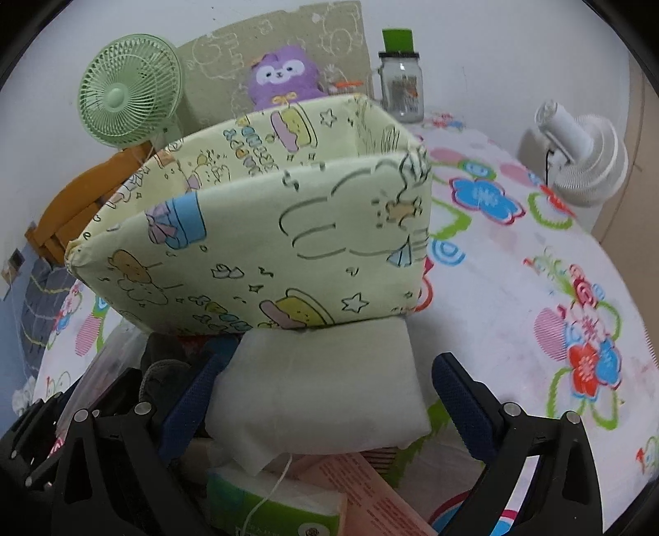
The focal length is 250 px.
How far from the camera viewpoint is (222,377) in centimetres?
10.2

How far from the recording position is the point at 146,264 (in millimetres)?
96

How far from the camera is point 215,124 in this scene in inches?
18.54

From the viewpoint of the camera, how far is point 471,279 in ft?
0.501

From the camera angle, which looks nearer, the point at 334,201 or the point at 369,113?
the point at 334,201

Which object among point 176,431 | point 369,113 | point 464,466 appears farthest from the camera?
point 369,113

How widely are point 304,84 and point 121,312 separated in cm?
43.8

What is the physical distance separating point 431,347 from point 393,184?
9.4cm

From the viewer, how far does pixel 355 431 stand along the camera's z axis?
8.1cm

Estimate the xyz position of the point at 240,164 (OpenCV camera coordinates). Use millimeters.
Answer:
(-79, -108, 205)

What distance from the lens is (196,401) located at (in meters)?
0.081

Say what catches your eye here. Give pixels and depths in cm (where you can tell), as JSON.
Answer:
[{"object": "white soft pack", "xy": [321, 388], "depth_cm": 9.5}, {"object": "green tissue pack", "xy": [276, 507]}, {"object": "pink packet", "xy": [383, 491], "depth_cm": 7.6}, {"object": "white fan", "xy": [581, 157]}]

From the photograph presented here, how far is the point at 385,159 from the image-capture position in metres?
0.073

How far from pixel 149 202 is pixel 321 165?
172 mm

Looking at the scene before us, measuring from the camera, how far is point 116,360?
157mm

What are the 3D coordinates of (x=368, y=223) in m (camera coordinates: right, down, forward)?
(0.015, -0.021, 0.090)

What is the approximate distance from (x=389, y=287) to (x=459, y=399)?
0.062 metres

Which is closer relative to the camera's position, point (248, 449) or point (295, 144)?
point (248, 449)
